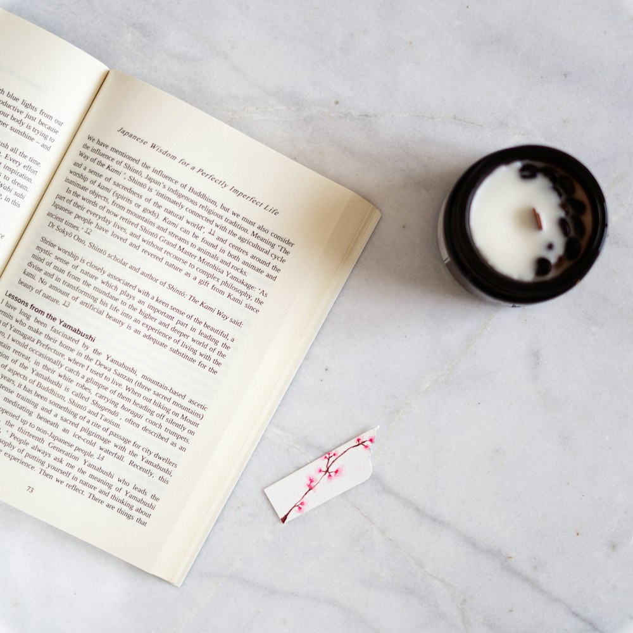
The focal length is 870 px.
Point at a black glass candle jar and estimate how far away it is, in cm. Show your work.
Location: (522, 225)
Endpoints: (447, 266), (597, 184)
Size in pixels = √((597 − 447)² + (266 − 184)²) = 171 px
Actual size ≈ 7.7 cm
Distance from the camera = focal length × actual size ÷ size in pixels = 870 × 7.7 ÷ 171 = 39.2 cm
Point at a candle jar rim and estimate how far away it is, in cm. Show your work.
Location: (471, 251)
Endpoints: (457, 269), (594, 178)
Size in pixels = √((594 − 457)² + (269 − 178)²) = 164 px
Actual size ≈ 7.4 cm
Distance from the camera = focal length × actual size ÷ size in pixels = 870 × 7.4 ÷ 164 = 39.3 cm
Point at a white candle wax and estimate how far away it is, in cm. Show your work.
Location: (516, 221)
Endpoints: (502, 166), (532, 280)
Size in pixels = √((532 − 502)² + (280 − 166)²) = 118 px
Actual size ≈ 5.3 cm
Distance from the camera = focal length × actual size ÷ size in pixels = 870 × 5.3 ÷ 118 = 39.1 cm
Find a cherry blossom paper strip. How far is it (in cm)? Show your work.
Location: (323, 477)
Endpoints: (274, 507), (375, 438)
Size in pixels = √((375 − 274)² + (507 − 438)²) = 122 px
Actual size ≈ 6.2 cm
Distance from the camera = focal length × actual size ÷ size in pixels = 870 × 6.2 ÷ 122 = 44.2 cm
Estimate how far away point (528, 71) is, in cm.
43.8
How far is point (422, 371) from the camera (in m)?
0.441
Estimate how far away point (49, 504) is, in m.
0.435
